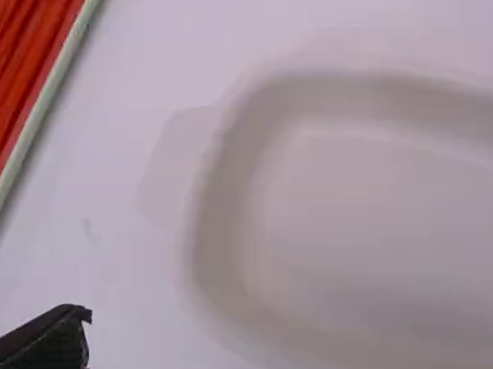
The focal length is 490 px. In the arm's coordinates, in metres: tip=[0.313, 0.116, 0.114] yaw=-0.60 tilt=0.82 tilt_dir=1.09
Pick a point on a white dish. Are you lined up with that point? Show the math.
White dish: at (401, 223)
Going straight down, the gripper lands at: (365, 333)
Error right in the image ≈ 0.020 m
Error up in the image ≈ 0.052 m
Image right, in the arm's axes = (cos(yaw), sin(yaw)) = (cos(-0.60), sin(-0.60)) = (0.825, -0.565)
Image up, in the arm's axes = (-sin(yaw), cos(yaw)) = (0.565, 0.825)
Move = error right * image right + error up * image up = 0.020 * (0.825, -0.565) + 0.052 * (0.565, 0.825) = (0.046, 0.032) m
Target = tip + move = (0.313, 0.116) + (0.046, 0.032) = (0.359, 0.148) m
Distance to move = sqrt(0.046^2 + 0.032^2) = 0.056 m
Lined up (within 0.02 m)? 0.056 >= 0.02, so no
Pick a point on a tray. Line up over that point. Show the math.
Tray: at (64, 64)
Going straight down, the gripper lands at: (365, 333)
Error right in the image ≈ -0.179 m
Error up in the image ≈ 0.155 m
Image right, in the arm's axes = (cos(yaw), sin(yaw)) = (cos(-0.60), sin(-0.60)) = (0.825, -0.565)
Image up, in the arm's axes = (-sin(yaw), cos(yaw)) = (0.565, 0.825)
Move = error right * image right + error up * image up = -0.179 * (0.825, -0.565) + 0.155 * (0.565, 0.825) = (-0.060, 0.229) m
Target = tip + move = (0.313, 0.116) + (-0.060, 0.229) = (0.253, 0.345) m
Distance to move = sqrt((-0.060)^2 + 0.229^2) = 0.237 m
Lined up before the move (within 0.02 m)? 0.237 >= 0.02, so no
